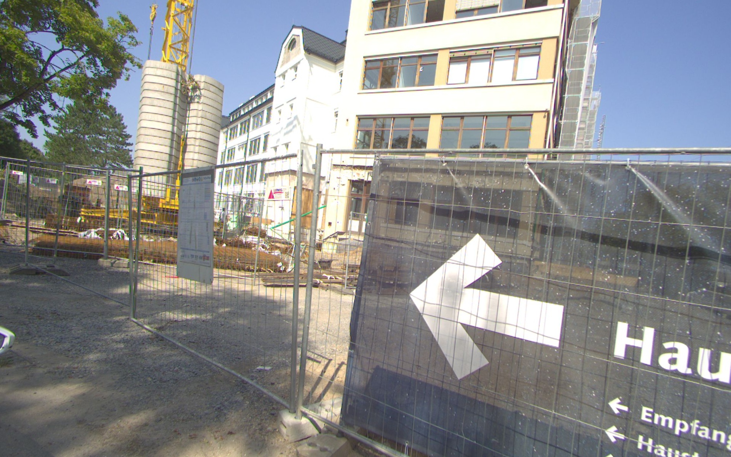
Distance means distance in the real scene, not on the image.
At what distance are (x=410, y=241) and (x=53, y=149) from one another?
79.5 metres

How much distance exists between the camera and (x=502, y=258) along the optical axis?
6.99 feet

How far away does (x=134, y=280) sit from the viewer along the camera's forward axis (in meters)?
7.49

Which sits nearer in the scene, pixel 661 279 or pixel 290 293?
pixel 661 279

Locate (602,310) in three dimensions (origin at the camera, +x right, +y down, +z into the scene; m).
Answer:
(1.15, 0.34, 1.84)

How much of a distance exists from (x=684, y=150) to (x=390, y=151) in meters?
1.37

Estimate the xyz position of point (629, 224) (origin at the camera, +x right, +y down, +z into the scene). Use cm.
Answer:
(130, -7, 187)

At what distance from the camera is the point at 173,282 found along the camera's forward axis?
7.87 meters

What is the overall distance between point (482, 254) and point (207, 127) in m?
15.9

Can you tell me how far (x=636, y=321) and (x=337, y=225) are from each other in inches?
942

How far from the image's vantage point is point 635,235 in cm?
185

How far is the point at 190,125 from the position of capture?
1542 cm

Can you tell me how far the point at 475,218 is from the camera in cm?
221

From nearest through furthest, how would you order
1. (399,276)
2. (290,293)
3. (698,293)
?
(698,293)
(399,276)
(290,293)

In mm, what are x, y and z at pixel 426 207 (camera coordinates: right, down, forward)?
(368, -189, 2341)

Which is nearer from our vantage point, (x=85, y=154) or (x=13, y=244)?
(x=13, y=244)

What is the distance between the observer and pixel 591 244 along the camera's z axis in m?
1.92

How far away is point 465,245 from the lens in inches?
88.6

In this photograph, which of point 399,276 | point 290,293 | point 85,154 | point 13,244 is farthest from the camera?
point 85,154

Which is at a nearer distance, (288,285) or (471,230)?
(471,230)

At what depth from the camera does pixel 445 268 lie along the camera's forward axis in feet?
7.51

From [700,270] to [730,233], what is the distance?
0.19 m

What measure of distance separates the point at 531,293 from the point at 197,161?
1587 centimetres
